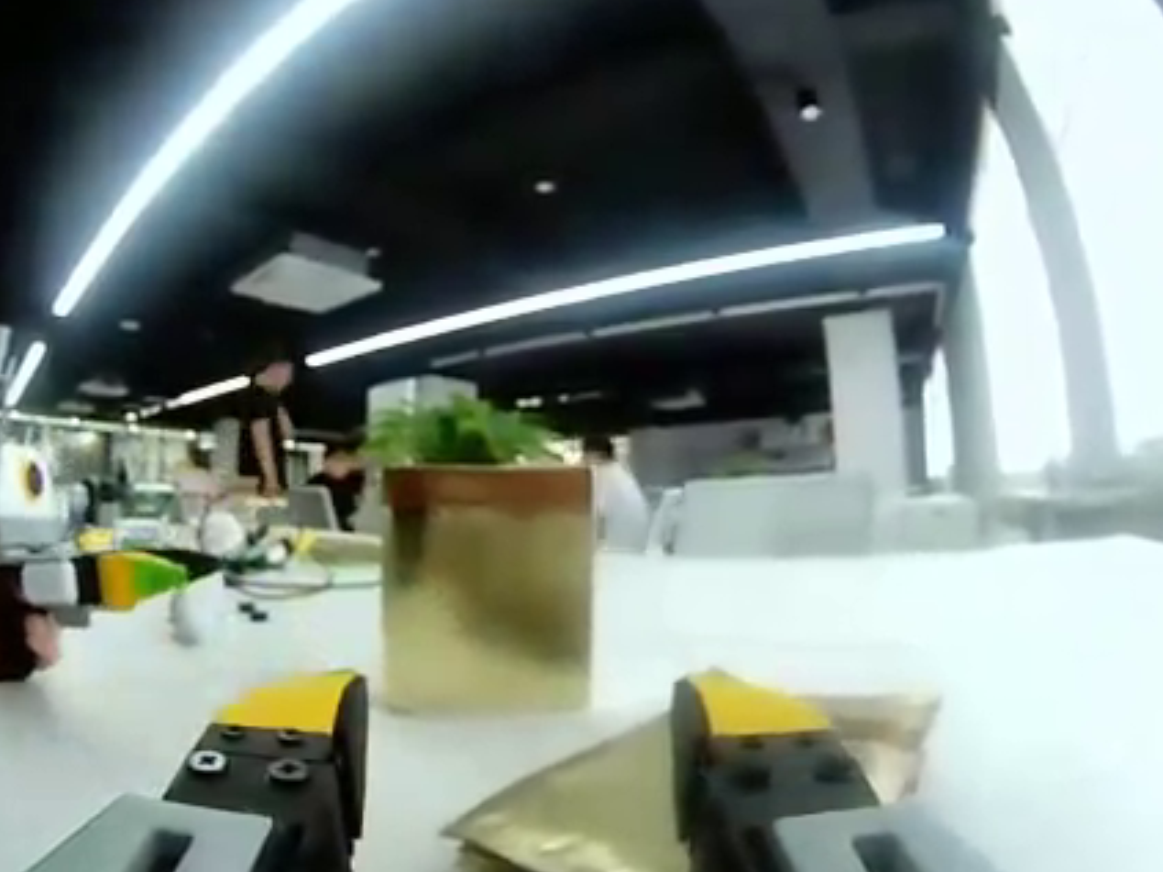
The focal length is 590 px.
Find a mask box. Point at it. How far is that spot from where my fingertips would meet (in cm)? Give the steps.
Where the fingertips would meet: pixel (560, 656), depth ~ 12.8 cm
Mask box: pixel (485, 590), depth ~ 33.1 cm
Ahead = object depth - fingertip depth = 33.1 - 12.8 = 20.3 cm
Right of the fingertips ~ -2.7 cm
Down from the fingertips ~ 4.5 cm
Total distance = sqrt(ahead**2 + right**2 + down**2) = sqrt(20.3**2 + (-2.7)**2 + 4.5**2) = 21.0 cm
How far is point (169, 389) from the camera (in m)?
5.028
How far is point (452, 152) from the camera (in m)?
3.095
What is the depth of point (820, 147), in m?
2.747
